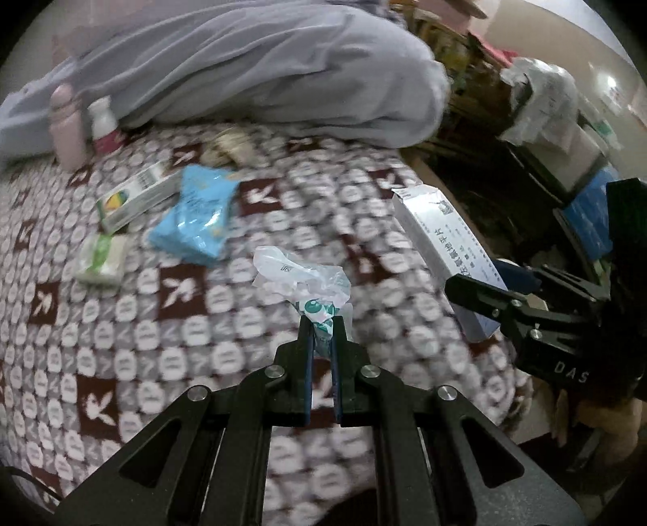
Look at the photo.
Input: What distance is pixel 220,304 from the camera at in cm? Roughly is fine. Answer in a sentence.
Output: From where the picture was taken, pixel 220,304 is about 20 centimeters away.
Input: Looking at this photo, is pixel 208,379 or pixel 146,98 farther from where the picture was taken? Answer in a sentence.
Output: Checking pixel 208,379 against pixel 146,98, the farther from the camera turns out to be pixel 146,98.
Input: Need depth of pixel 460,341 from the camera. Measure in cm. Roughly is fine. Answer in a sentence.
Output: From the lens, pixel 460,341 is about 20 centimeters away.
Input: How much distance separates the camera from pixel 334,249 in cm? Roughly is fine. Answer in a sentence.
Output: Pixel 334,249 has a depth from the camera of 25 centimeters.
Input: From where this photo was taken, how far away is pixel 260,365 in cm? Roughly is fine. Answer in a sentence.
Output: The range from the camera to pixel 260,365 is 18 centimeters.
